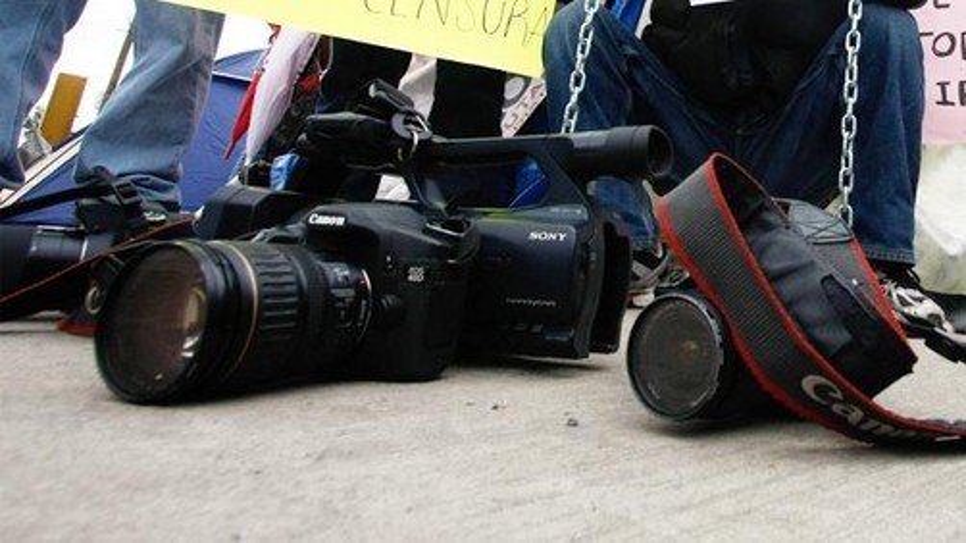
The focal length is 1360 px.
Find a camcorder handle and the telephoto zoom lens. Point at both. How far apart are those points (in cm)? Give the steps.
Camcorder handle: at (420, 149), depth ~ 75.0 cm
Telephoto zoom lens: at (226, 318), depth ~ 59.6 cm
Difference across the image ~ 11.8 cm
Depth difference = 75.0 - 59.6 = 15.4 cm
Total distance = sqrt(difference across the image**2 + depth difference**2) = sqrt(11.8**2 + 15.4**2) = 19.4 cm
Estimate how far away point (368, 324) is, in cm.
68.3
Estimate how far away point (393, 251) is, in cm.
68.3
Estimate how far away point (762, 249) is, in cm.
58.0
